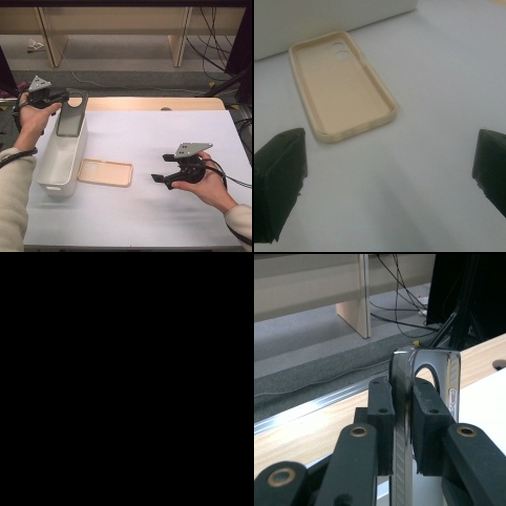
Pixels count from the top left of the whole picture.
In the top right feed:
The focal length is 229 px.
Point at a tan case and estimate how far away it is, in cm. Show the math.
Pixel: (340, 85)
Opposite edges: (301, 98), (373, 72)
Size in the image = √((373 - 301)² + (98 - 72)²) = 77 px
Physical size ≈ 8.5 cm
Distance from the camera = focal length · physical size / size in the image = 229 · 8.5 / 77 = 25.3 cm
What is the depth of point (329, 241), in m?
0.16
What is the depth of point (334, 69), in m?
0.27
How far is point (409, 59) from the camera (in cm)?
27.6
